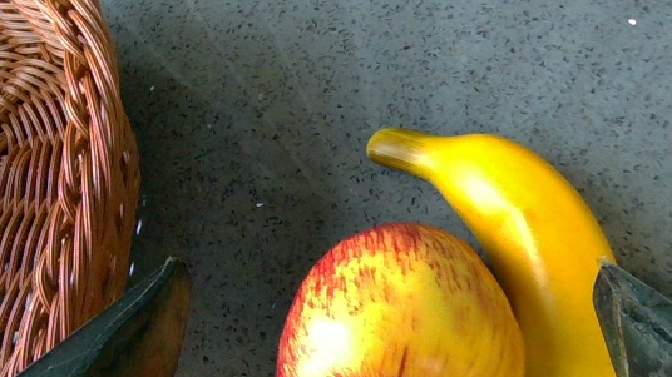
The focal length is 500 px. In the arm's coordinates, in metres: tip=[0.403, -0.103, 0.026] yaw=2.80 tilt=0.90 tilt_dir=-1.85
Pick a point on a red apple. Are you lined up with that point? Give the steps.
Red apple: pixel (400, 360)
Spot straight below the gripper: (384, 294)
Gap right in the picture ≈ 0.003 m
Gap up in the picture ≈ -0.016 m
Picture right, in the arm's axes = (cos(yaw), sin(yaw)) = (cos(2.80), sin(2.80)) = (-0.942, 0.335)
Picture up, in the arm's axes = (-sin(yaw), cos(yaw)) = (-0.335, -0.942)
Move = gap right × picture right + gap up × picture up = 0.003 × (-0.942, 0.335) + (-0.016) × (-0.335, -0.942) = (0.003, 0.016) m
Goal = tip + move = (0.403, -0.103) + (0.003, 0.016) = (0.406, -0.087) m
Length of the move = √(0.003² + 0.016²) = 0.016 m
Lined up (within 0.02 m)? 0.016 < 0.02, so yes
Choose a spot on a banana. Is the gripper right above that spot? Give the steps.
Banana: pixel (542, 239)
Spot straight below the gripper: (384, 294)
Gap right in the picture ≈ 0.053 m
Gap up in the picture ≈ 0.022 m
Picture right, in the arm's axes = (cos(yaw), sin(yaw)) = (cos(2.80), sin(2.80)) = (-0.942, 0.335)
Picture up, in the arm's axes = (-sin(yaw), cos(yaw)) = (-0.335, -0.942)
Move = gap right × picture right + gap up × picture up = 0.053 × (-0.942, 0.335) + 0.022 × (-0.335, -0.942) = (-0.057, -0.003) m
Goal = tip + move = (0.403, -0.103) + (-0.057, -0.003) = (0.346, -0.106) m
Length of the move = √((-0.057)² + (-0.003)²) = 0.057 m
Lined up (within 0.02 m)? 0.057 ≥ 0.02, so no
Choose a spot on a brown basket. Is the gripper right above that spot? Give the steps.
Brown basket: pixel (40, 178)
Spot straight below the gripper: (384, 294)
Gap right in the picture ≈ -0.149 m
Gap up in the picture ≈ 0.057 m
Picture right, in the arm's axes = (cos(yaw), sin(yaw)) = (cos(2.80), sin(2.80)) = (-0.942, 0.335)
Picture up, in the arm's axes = (-sin(yaw), cos(yaw)) = (-0.335, -0.942)
Move = gap right × picture right + gap up × picture up = -0.149 × (-0.942, 0.335) + 0.057 × (-0.335, -0.942) = (0.121, -0.104) m
Goal = tip + move = (0.403, -0.103) + (0.121, -0.104) = (0.524, -0.207) m
Length of the move = √(0.121² + (-0.104)²) = 0.160 m
Lined up (within 0.02 m)? 0.160 ≥ 0.02, so no
